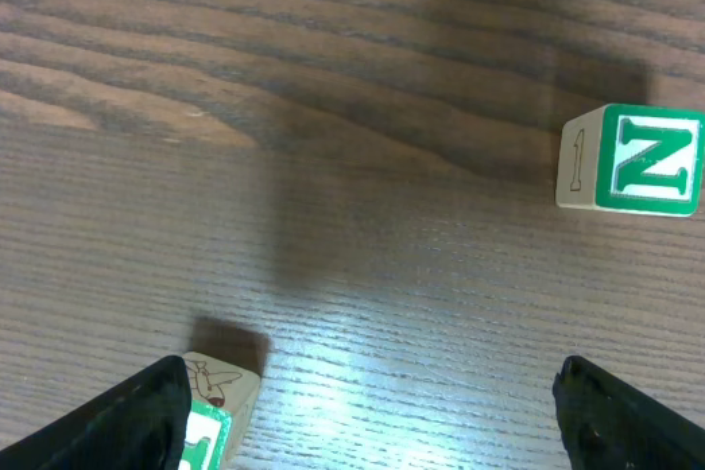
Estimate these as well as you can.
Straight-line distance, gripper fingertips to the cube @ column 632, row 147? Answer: Measured at the fingertips, my distance to the cube @ column 632, row 147 is 0.097 m.
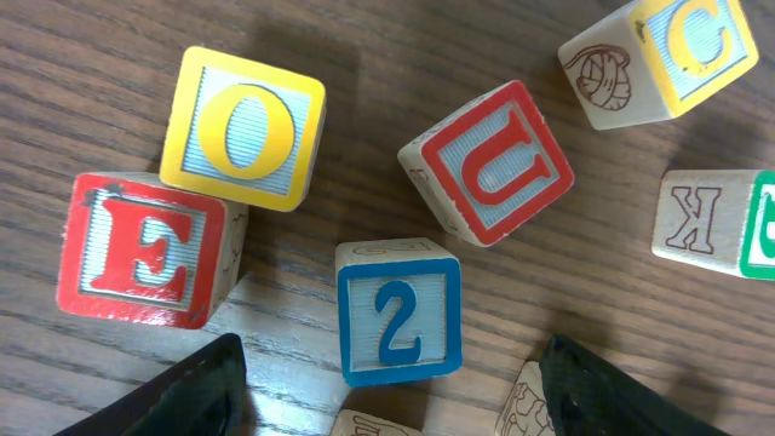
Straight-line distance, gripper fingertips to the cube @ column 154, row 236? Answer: Measured at the fingertips, my distance to the cube @ column 154, row 236 is 0.059 m.
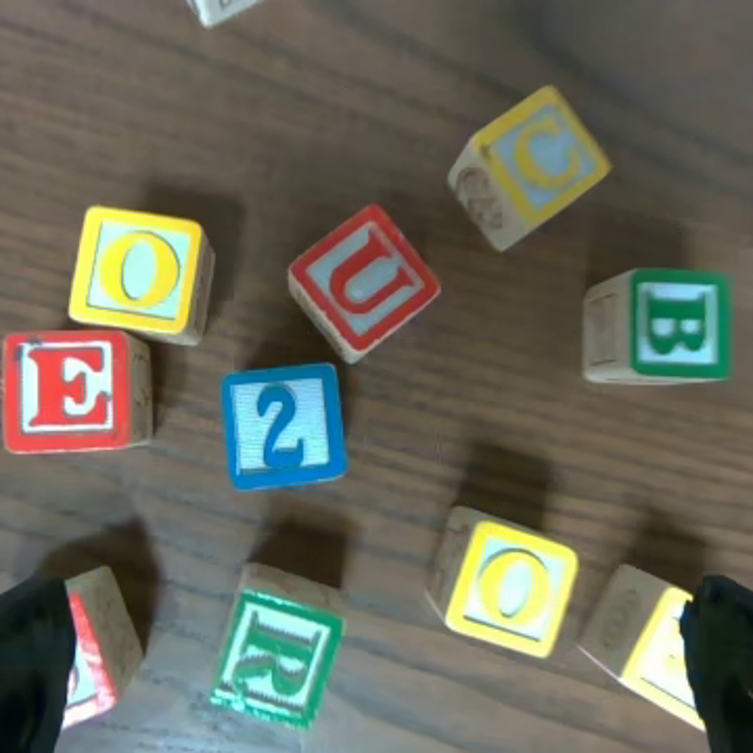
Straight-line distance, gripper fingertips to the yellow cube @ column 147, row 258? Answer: Measured at the fingertips, my distance to the yellow cube @ column 147, row 258 is 0.114 m.
